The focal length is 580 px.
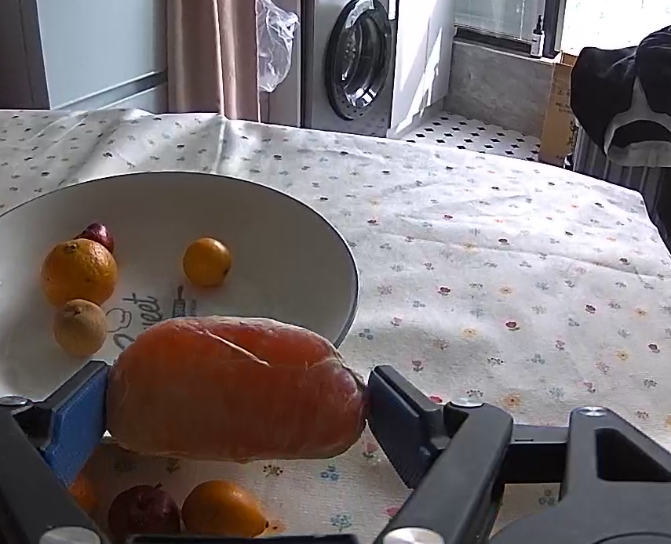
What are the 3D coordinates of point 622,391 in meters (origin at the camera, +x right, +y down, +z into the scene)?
(0.146, 0.061, 0.266)

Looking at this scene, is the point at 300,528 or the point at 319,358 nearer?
the point at 319,358

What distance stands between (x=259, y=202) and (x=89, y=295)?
0.363ft

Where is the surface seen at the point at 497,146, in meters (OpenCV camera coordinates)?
(0.720, -0.531, 2.456)

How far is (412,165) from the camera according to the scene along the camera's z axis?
473 mm

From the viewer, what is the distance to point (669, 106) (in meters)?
0.94

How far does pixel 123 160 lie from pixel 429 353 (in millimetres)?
286

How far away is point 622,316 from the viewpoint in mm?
317

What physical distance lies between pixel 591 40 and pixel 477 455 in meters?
2.83

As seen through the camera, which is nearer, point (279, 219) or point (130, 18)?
point (279, 219)

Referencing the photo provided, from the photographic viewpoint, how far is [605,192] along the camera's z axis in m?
0.46

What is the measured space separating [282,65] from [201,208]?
4.267ft

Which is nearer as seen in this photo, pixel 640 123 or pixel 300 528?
pixel 300 528

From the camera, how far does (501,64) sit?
2531 mm

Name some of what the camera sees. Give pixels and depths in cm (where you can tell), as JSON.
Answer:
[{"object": "small kumquat", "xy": [207, 262], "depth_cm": 29.8}, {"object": "tan longan", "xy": [79, 326], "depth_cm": 24.2}, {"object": "white plate", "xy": [305, 234], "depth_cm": 30.7}, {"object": "dark red fruit", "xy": [99, 234]}, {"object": "small orange fruit", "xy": [224, 506], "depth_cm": 18.5}]

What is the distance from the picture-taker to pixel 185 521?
0.606 ft

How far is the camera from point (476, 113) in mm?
2718

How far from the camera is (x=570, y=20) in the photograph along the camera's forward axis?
7.901ft
